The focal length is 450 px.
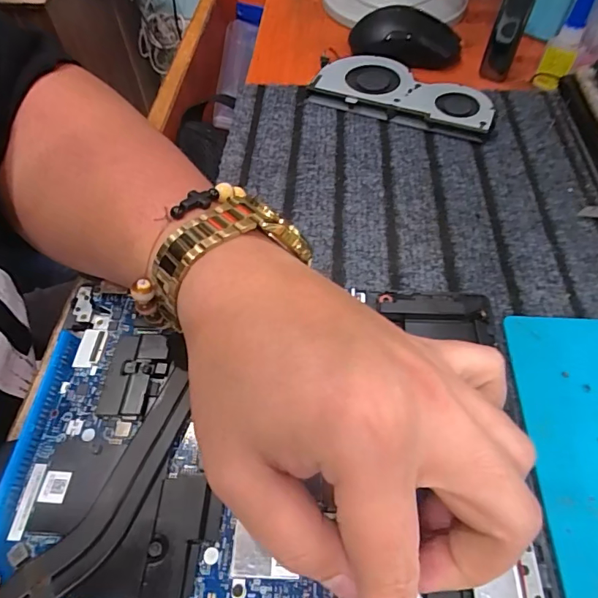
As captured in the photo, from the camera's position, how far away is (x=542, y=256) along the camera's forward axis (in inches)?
11.09

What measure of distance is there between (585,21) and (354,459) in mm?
411

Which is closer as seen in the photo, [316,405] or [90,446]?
[316,405]

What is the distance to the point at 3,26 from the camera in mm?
260

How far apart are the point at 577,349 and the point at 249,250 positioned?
0.613 feet

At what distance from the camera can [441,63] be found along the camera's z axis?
0.406m

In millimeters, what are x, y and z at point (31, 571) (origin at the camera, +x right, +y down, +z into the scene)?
(-107, 109, 183)

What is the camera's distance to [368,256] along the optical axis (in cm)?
28.4

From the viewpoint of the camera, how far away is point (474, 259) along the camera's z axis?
11.07 inches

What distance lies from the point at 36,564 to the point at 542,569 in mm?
207

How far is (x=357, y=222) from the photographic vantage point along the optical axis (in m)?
0.298

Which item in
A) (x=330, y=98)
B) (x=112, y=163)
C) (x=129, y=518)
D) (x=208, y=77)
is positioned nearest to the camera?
(x=129, y=518)

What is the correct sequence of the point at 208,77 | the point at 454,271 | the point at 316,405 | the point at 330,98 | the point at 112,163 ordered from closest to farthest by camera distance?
the point at 316,405, the point at 112,163, the point at 454,271, the point at 330,98, the point at 208,77

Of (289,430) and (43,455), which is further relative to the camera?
(43,455)

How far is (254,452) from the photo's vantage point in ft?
0.483

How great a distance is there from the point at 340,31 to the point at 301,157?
8.05 inches

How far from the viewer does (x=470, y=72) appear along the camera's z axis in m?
0.409

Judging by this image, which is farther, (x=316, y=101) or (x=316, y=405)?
(x=316, y=101)

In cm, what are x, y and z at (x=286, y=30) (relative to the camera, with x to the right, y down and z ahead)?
(-1.2, -28.2, 45.8)

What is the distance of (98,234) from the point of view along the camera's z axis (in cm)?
21.7

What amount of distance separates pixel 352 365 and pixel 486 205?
221mm

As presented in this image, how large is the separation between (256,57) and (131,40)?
922mm

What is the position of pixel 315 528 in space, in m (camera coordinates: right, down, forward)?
(0.006, 0.079, 0.156)
